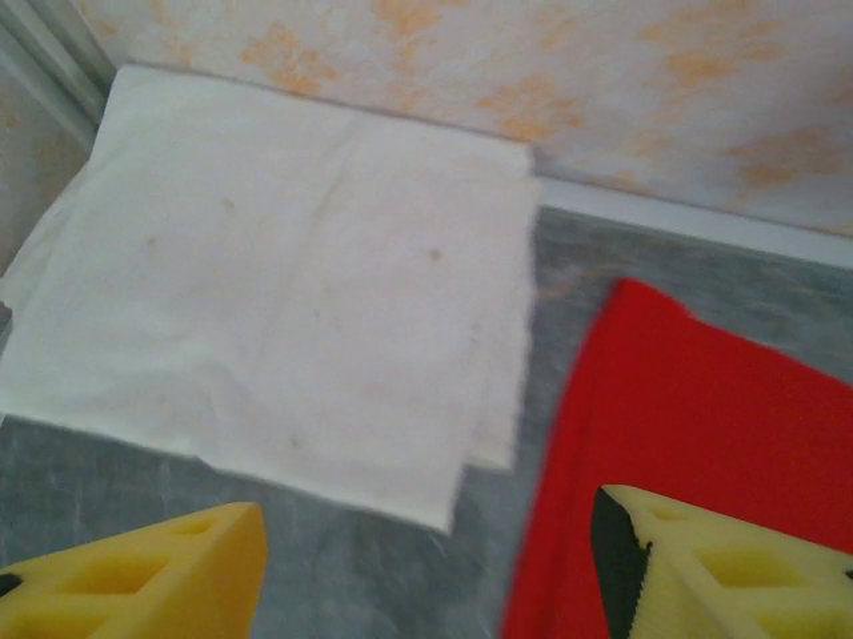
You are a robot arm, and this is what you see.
After going 0.4 m forward, am I still short of the folded cream-white t-shirt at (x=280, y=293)? Reply YES or NO.
Answer:
NO
what's the side-to-side gap from the fingers to the folded cream-white t-shirt
[m]
Answer:
left by 0.080
